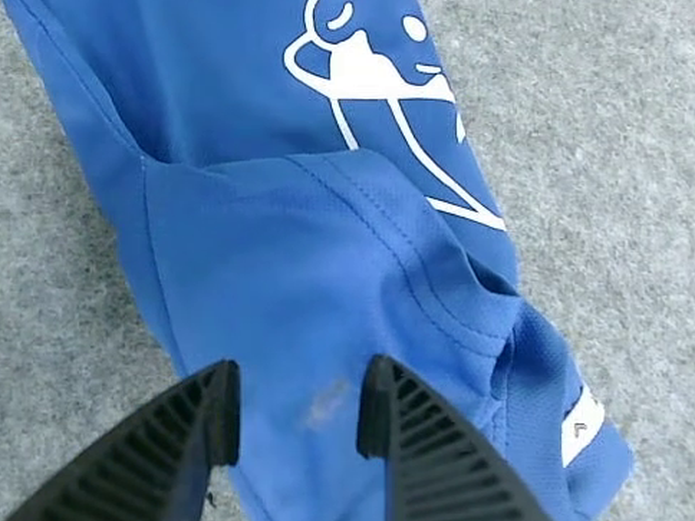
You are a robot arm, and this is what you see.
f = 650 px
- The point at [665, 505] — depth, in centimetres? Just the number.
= 24.2
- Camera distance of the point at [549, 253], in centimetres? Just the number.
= 25.4
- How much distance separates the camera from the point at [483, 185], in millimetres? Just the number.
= 235
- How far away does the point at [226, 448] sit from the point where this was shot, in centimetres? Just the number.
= 12.0
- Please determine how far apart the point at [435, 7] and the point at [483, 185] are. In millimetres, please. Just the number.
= 84
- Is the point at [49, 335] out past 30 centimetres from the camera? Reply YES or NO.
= NO
